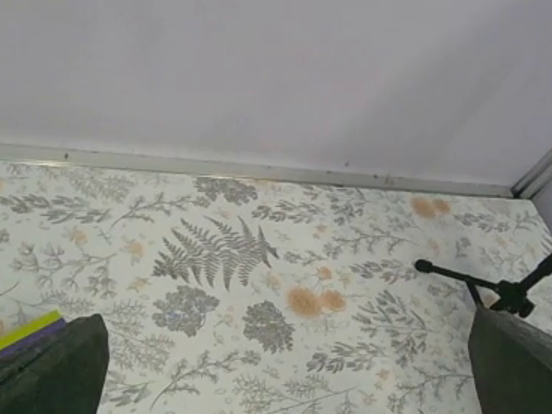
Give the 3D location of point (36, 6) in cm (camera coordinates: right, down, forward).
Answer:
(-21.4, -17.9, 59.5)

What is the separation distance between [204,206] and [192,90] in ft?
0.433

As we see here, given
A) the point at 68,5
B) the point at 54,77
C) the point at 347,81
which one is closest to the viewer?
the point at 68,5

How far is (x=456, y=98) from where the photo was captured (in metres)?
0.862

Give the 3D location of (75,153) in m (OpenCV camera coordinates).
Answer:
(-0.222, -0.058, 0.729)

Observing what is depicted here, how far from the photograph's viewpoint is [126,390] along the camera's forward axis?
0.572 m

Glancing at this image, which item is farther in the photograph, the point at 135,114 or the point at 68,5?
the point at 135,114

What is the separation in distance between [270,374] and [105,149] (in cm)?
31.7

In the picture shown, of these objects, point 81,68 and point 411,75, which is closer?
point 81,68

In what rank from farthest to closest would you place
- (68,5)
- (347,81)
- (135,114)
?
(347,81)
(135,114)
(68,5)

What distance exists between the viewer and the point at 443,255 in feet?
2.869

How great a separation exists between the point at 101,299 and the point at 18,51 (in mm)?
247

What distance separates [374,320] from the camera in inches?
29.35

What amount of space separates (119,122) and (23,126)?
0.327 feet

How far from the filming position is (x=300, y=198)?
0.832m

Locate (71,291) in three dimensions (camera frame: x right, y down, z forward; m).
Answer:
(-0.194, 0.081, 0.616)

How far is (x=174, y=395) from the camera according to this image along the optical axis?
1.928 ft

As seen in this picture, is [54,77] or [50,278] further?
[54,77]

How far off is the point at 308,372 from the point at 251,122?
0.308 metres

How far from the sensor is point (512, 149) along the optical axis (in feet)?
3.276

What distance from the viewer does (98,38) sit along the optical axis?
25.12 inches

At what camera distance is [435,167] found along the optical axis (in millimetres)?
978

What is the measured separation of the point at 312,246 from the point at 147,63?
28.5cm
